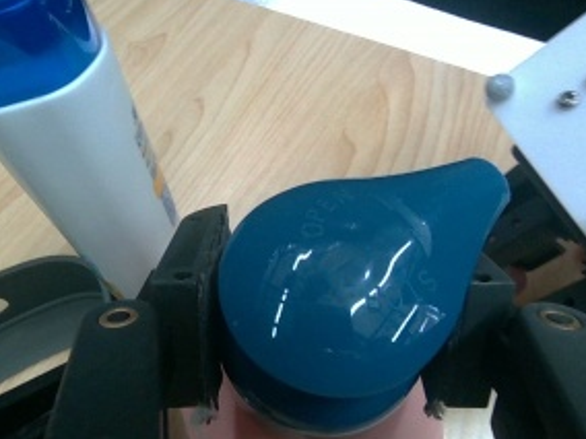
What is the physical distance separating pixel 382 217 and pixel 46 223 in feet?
0.725

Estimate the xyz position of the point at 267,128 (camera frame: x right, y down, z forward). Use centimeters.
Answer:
(-1.6, -5.6, 27.9)

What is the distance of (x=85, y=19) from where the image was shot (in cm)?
9.0

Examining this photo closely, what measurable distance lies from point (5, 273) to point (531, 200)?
20.7 cm

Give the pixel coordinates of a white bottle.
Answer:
(71,157)

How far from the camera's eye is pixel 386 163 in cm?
26.4

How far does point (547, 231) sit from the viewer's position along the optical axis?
0.161 metres

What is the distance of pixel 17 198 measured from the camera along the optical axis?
0.250 metres

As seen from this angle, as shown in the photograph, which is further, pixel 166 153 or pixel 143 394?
pixel 166 153

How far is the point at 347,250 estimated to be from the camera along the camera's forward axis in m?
0.077

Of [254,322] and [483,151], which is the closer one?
[254,322]

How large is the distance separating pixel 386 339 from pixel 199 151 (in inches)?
8.54

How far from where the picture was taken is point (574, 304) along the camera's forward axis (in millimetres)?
144

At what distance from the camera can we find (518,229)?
16.3 cm

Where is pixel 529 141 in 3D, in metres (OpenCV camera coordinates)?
(0.057, -0.019, 0.112)

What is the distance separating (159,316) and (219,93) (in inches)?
9.59

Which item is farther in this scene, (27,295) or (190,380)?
(27,295)

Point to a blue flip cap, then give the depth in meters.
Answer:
(355,281), 0.074 meters

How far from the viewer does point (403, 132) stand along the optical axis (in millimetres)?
277
